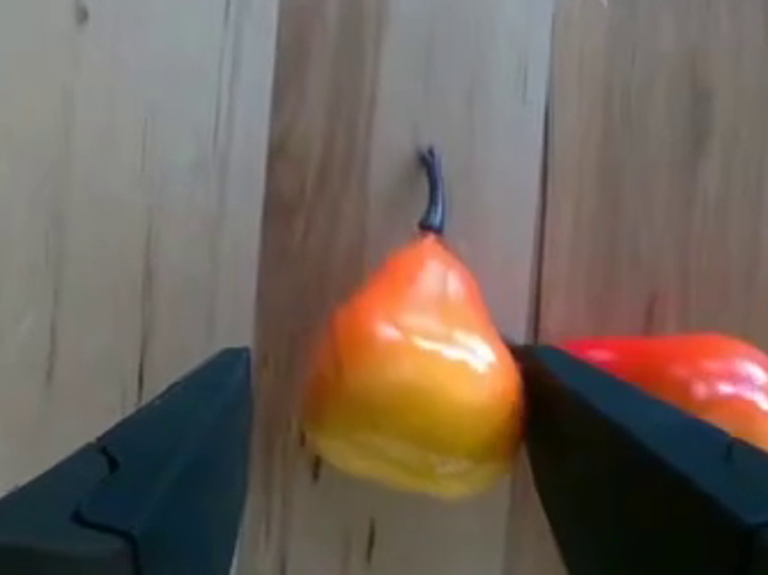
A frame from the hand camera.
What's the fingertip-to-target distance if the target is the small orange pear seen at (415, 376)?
0.017 m
